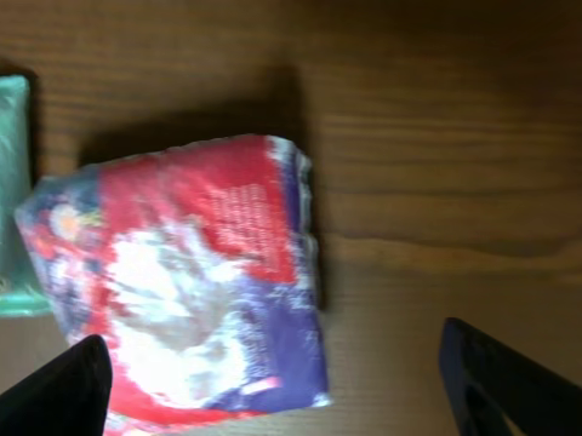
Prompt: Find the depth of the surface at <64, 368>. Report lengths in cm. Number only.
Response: 7.4

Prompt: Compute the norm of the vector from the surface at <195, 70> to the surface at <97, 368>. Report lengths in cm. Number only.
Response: 15.9

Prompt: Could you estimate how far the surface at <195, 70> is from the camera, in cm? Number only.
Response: 20.0

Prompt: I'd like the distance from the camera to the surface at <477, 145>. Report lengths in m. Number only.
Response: 0.221

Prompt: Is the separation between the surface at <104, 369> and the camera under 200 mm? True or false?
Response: true

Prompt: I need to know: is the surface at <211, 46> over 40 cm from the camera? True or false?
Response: false

